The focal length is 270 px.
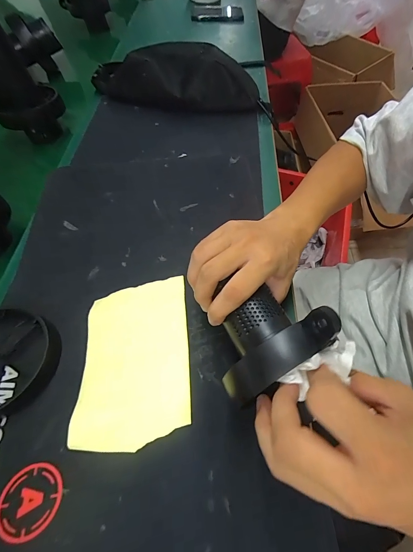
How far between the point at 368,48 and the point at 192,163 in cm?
176.2

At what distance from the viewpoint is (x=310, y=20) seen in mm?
1369

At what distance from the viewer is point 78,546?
24.1 centimetres

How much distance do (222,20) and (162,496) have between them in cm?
101.8

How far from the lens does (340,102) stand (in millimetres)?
1279

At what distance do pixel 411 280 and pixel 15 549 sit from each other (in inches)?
18.02

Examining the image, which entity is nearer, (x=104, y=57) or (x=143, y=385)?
(x=143, y=385)

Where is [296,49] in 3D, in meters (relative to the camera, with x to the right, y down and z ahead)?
(0.419, -1.057, 1.130)

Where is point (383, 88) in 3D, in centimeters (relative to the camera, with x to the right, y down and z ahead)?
(94.2, -100.1, 123.5)

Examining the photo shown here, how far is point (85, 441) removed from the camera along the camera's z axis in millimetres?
262

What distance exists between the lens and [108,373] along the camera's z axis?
0.290 meters

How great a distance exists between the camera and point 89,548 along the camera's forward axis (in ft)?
0.784

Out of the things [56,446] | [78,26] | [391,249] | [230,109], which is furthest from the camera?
[391,249]

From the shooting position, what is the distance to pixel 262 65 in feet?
1.916

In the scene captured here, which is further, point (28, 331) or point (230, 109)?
point (230, 109)

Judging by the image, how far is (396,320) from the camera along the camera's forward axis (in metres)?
0.338

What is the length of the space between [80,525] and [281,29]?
1528mm

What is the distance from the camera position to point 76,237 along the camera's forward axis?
1.230 feet

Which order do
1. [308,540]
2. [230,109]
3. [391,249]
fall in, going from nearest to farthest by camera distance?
[308,540], [230,109], [391,249]

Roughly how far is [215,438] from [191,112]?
0.518 m

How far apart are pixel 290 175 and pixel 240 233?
34.15 inches

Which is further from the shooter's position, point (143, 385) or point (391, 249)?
point (391, 249)

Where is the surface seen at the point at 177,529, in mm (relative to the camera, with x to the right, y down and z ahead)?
(-18, 193, 234)
